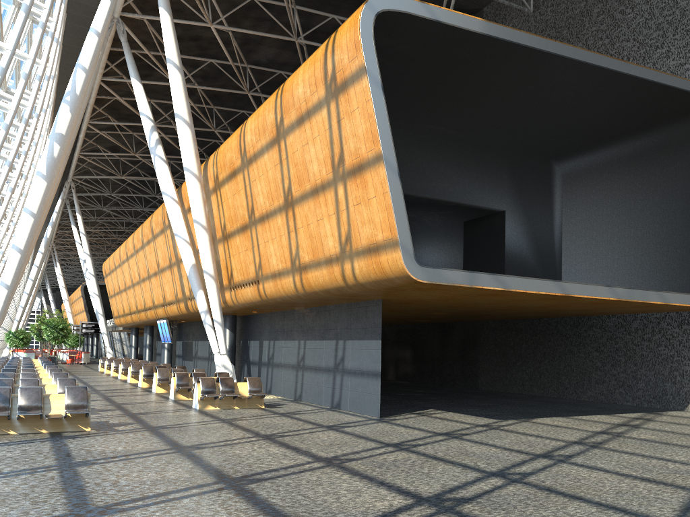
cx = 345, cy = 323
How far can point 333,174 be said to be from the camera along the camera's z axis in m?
12.7

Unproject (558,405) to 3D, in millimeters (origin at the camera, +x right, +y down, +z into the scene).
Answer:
(7124, 2764, 19846)

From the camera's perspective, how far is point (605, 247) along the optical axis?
20.0m

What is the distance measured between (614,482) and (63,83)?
97.4ft

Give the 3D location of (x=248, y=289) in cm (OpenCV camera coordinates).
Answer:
(-301, -106, 1862)

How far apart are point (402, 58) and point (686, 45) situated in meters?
12.0

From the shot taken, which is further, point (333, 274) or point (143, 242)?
point (143, 242)

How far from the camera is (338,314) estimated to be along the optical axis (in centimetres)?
1726

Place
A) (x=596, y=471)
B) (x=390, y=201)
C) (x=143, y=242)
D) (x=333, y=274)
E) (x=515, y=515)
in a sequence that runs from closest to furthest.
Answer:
(x=515, y=515) → (x=596, y=471) → (x=390, y=201) → (x=333, y=274) → (x=143, y=242)

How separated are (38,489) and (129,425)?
5830mm

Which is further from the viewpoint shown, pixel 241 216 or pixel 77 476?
pixel 241 216

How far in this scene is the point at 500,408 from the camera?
60.6 ft

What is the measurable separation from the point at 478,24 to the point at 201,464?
33.3 feet

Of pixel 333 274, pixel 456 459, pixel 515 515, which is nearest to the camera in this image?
pixel 515 515

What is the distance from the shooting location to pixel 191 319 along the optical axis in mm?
29554

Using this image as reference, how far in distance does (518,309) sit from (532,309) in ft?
1.34

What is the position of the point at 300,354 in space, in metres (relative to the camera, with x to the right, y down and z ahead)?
(-1.45, 1.03, 19.50)

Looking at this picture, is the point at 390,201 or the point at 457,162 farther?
the point at 457,162

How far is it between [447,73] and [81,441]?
11.3 meters

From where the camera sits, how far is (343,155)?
1215 centimetres

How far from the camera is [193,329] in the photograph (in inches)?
1260

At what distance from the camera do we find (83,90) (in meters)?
17.6

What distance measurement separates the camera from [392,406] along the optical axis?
59.5ft
